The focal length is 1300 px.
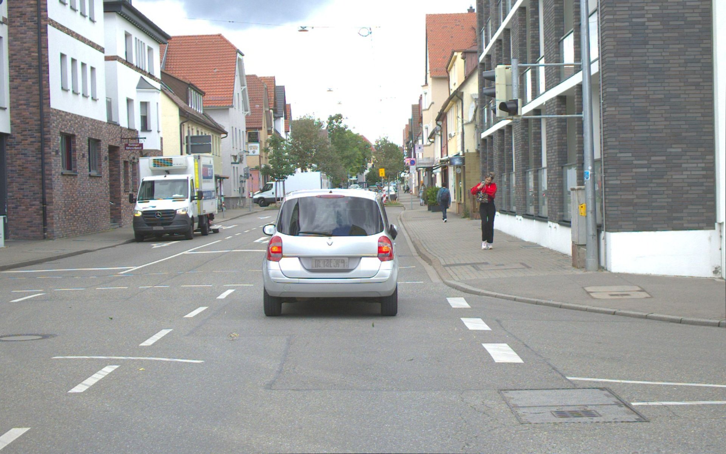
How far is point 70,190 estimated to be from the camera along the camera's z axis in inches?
1714

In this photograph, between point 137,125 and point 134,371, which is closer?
point 134,371

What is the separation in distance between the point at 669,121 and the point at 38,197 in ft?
88.8

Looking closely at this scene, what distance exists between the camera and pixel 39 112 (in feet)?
141

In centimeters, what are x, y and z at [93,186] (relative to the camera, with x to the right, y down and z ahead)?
(-971, -131, 4711)

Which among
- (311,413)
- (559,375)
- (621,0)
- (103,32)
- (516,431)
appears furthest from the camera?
(103,32)

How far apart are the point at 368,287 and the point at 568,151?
1333 cm

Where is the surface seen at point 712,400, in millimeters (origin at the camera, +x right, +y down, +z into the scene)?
(2567, 1290, 9451)

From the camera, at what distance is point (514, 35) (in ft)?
134

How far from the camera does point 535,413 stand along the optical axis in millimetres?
8836

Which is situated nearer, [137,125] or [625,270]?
[625,270]

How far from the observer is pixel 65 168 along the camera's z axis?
4304 cm

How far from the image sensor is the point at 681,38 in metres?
20.8

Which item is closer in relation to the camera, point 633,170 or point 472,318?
point 472,318

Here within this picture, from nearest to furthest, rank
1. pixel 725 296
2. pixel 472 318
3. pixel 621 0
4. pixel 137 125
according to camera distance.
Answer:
pixel 472 318
pixel 725 296
pixel 621 0
pixel 137 125

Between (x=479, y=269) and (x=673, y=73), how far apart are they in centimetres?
505

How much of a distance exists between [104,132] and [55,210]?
706cm

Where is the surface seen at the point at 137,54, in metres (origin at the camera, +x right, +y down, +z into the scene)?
(-9.74, -7.30, 56.61)

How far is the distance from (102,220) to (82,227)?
10.5 feet

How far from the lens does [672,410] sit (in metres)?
8.90

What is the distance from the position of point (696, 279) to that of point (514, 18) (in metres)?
20.0

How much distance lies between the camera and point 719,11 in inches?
818

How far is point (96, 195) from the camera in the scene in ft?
156
